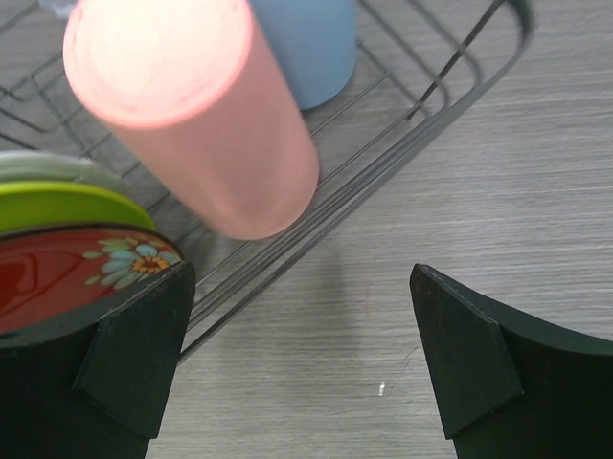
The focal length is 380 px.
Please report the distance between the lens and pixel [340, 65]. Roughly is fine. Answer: 22 centimetres.
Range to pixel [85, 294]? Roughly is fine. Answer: 17 centimetres.
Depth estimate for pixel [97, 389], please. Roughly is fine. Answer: 8 centimetres.
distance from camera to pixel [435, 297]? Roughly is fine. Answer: 12 centimetres.
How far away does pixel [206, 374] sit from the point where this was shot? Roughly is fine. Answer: 24 centimetres.
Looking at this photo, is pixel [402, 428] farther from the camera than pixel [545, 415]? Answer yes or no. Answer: Yes.
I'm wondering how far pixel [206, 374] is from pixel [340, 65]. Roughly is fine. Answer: 21 centimetres.
